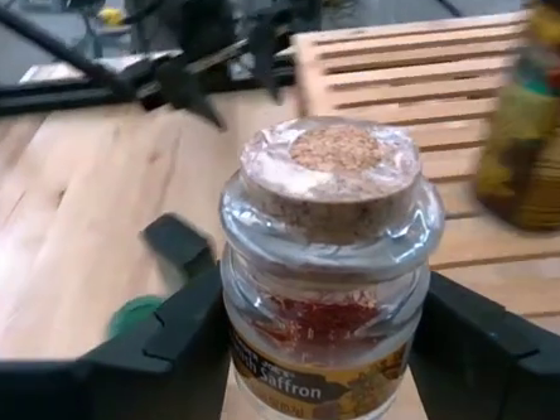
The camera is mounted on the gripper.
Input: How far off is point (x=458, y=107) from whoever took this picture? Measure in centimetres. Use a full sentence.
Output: The distance between the lens and point (x=458, y=107) is 25.6 centimetres.
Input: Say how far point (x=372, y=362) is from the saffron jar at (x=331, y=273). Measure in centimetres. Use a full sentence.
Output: The actual distance between point (x=372, y=362) and the saffron jar at (x=331, y=273) is close to 2.3 centimetres.
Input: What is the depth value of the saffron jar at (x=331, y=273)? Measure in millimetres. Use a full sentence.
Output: The depth of the saffron jar at (x=331, y=273) is 65 millimetres.
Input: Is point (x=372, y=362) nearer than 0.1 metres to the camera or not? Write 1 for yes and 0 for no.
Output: 1
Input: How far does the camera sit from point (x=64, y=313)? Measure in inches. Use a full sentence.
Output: The distance between the lens and point (x=64, y=313) is 14.6 inches.
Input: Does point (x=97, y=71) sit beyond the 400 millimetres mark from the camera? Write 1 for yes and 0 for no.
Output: 1
